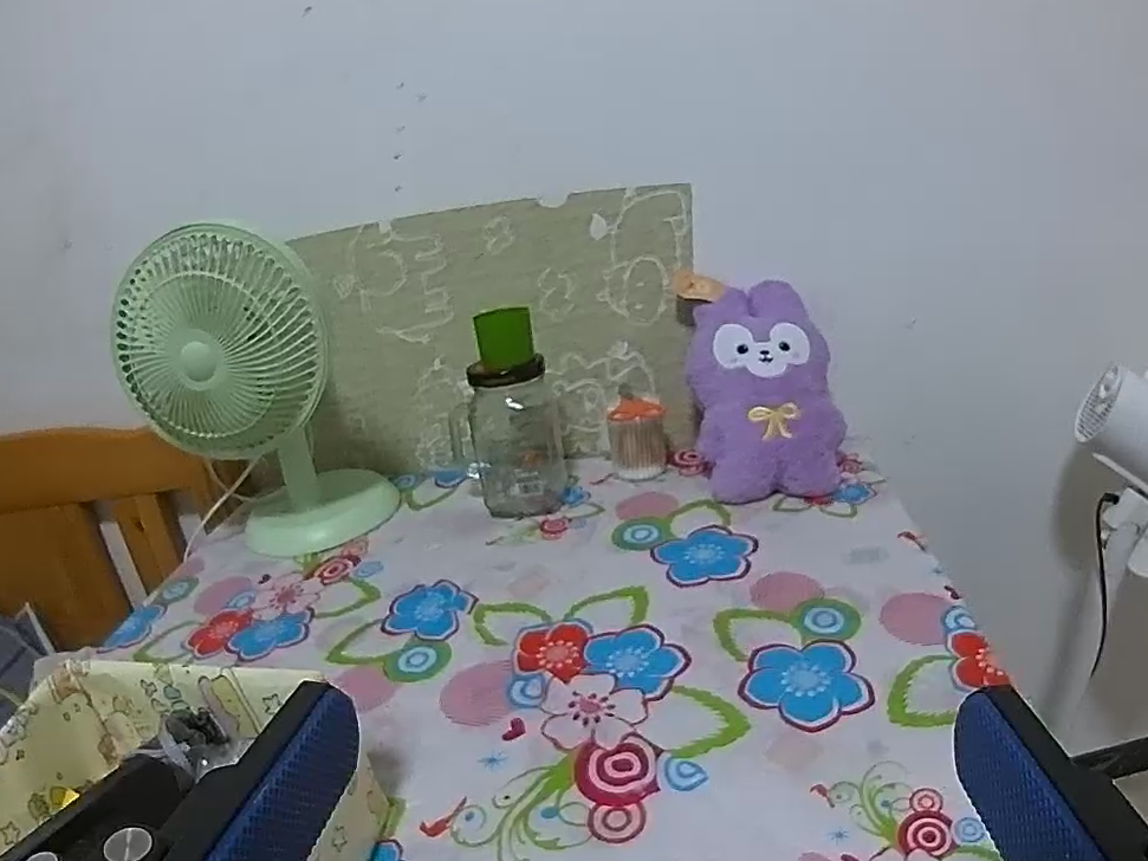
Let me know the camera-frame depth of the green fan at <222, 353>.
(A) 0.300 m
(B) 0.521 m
B
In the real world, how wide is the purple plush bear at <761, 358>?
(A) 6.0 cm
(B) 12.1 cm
B
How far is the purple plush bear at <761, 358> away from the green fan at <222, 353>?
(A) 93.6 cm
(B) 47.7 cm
B
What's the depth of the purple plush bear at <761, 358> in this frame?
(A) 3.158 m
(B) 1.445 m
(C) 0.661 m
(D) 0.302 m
C
